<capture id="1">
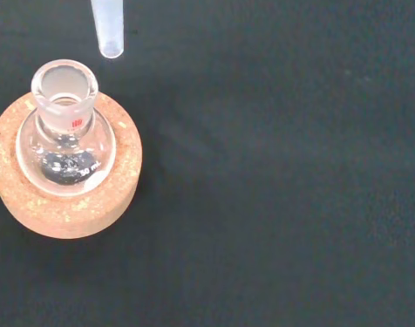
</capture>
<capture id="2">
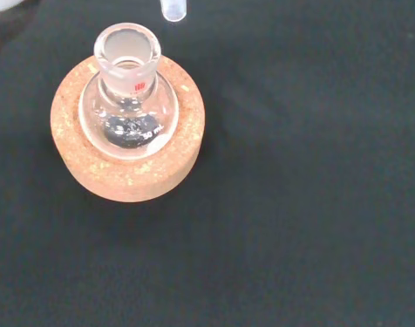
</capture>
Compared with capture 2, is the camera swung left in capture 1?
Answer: no
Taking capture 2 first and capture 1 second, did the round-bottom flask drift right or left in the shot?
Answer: left
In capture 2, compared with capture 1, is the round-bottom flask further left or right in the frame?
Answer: right
